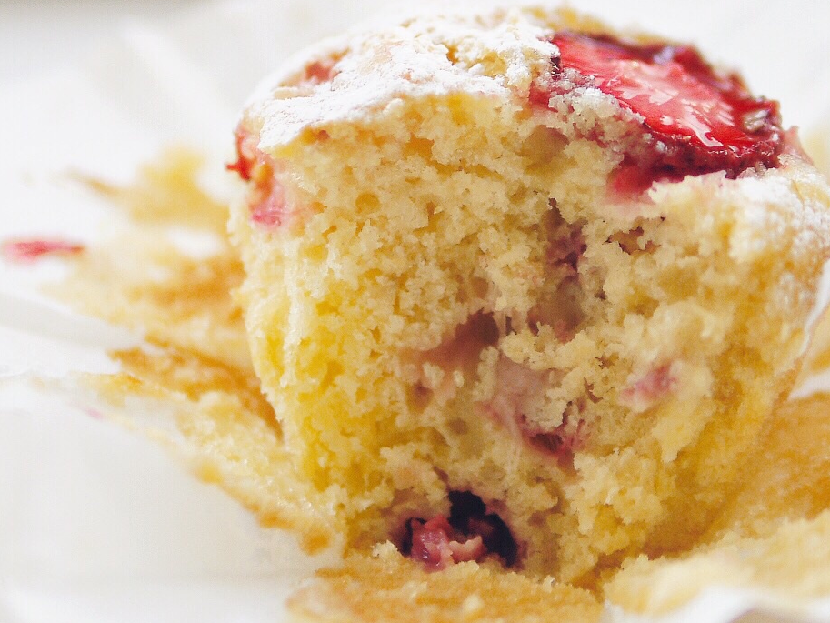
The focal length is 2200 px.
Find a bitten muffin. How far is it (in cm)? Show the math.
Position in the image: (526, 285)
Endpoints: (239, 198), (797, 366)
Size in the image = sqrt((797 - 239)^2 + (366 - 198)^2) = 583 px
True size: about 6.0 cm
Distance = focal length * true size / size in the image = 2200 * 6.0 / 583 = 22.6 cm
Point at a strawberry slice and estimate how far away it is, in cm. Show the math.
Position in the image: (675, 108)
Endpoints: (555, 45), (774, 160)
Size in the image = sqrt((774 - 555)^2 + (160 - 45)^2) = 247 px
True size: about 2.6 cm
Distance = focal length * true size / size in the image = 2200 * 2.6 / 247 = 23.2 cm
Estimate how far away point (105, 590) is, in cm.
20.6
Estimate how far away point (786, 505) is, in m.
0.221
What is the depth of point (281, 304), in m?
0.232
